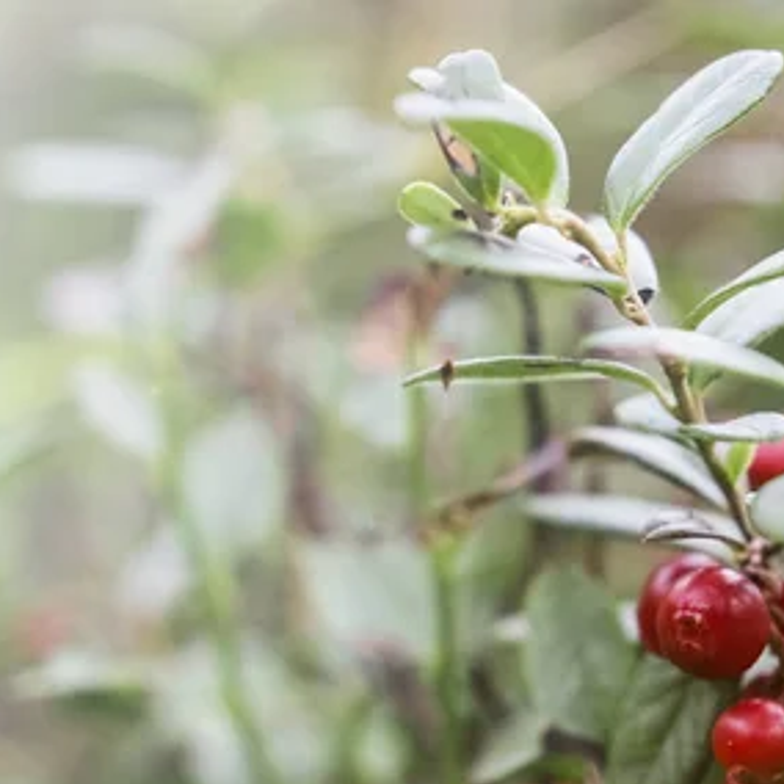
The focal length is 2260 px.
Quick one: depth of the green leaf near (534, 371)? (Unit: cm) 17.3
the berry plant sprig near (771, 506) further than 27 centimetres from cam No.
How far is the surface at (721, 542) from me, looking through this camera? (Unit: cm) 18.4
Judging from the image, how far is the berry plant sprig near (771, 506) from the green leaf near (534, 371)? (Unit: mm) 21
